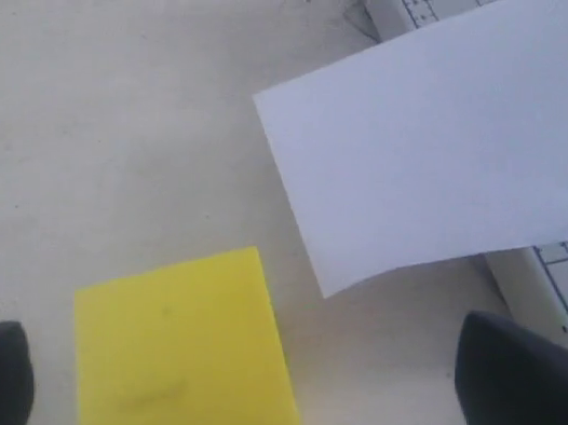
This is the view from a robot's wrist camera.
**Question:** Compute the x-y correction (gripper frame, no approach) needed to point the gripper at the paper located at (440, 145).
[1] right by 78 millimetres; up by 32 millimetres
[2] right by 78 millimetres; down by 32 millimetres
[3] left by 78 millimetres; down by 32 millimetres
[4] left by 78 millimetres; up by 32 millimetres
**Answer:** [1]

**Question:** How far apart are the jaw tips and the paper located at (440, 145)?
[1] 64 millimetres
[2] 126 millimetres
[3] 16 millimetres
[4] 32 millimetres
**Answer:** [2]

